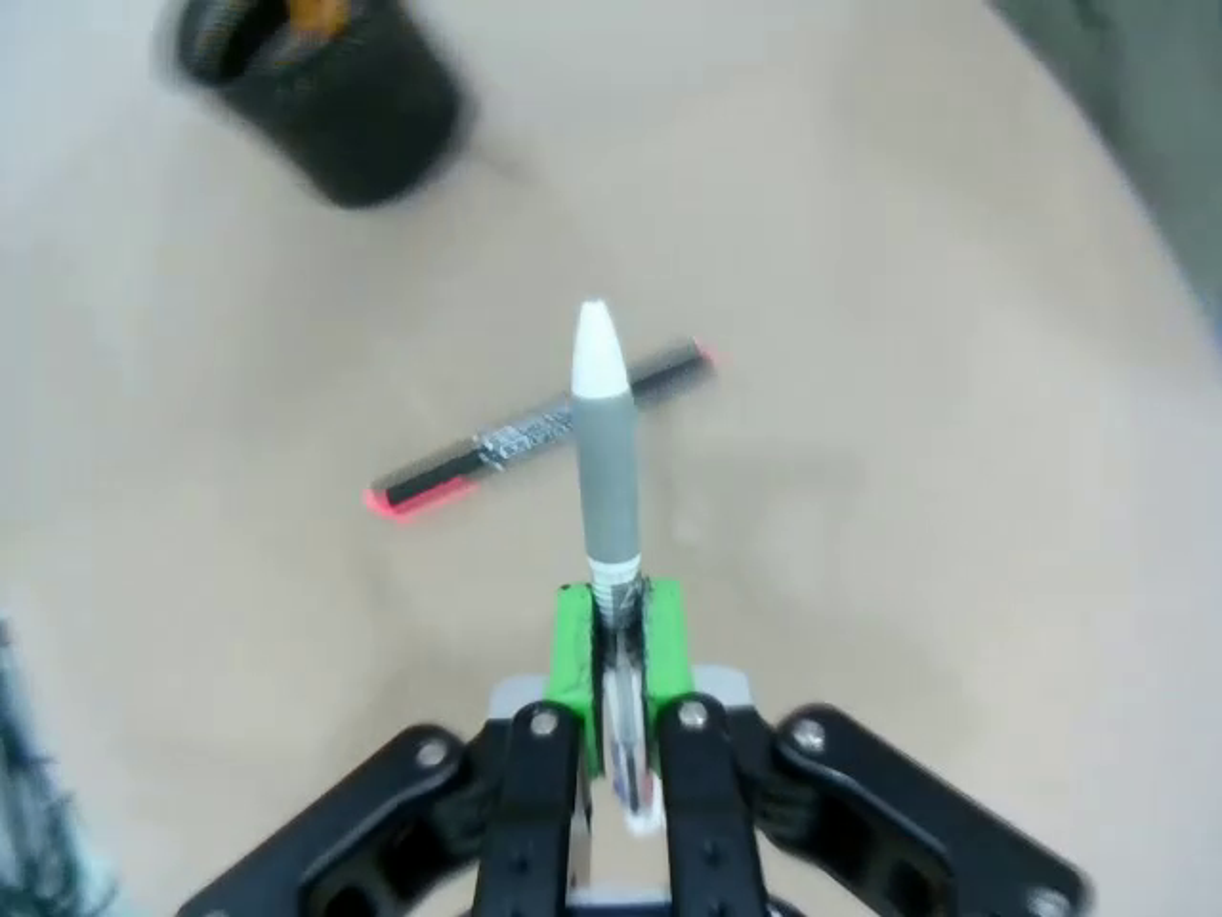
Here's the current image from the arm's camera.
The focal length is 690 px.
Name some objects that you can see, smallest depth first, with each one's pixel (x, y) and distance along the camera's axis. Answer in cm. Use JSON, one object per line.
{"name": "black mesh pen holder", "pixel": [367, 109], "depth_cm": 19.4}
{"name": "black and red marker", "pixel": [438, 478], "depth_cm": 23.8}

